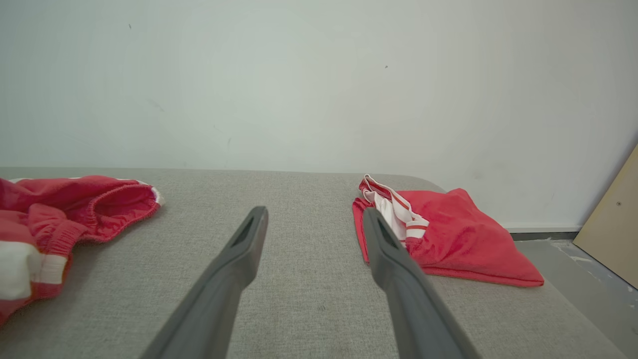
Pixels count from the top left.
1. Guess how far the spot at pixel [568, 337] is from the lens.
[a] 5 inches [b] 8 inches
[b]
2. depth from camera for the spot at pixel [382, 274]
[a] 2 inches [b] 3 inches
[b]
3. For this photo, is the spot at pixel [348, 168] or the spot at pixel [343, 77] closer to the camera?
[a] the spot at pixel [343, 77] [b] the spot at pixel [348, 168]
[a]
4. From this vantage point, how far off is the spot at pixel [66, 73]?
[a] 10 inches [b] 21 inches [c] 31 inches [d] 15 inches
[b]
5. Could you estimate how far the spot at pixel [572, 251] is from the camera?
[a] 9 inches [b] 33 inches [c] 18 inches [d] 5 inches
[b]
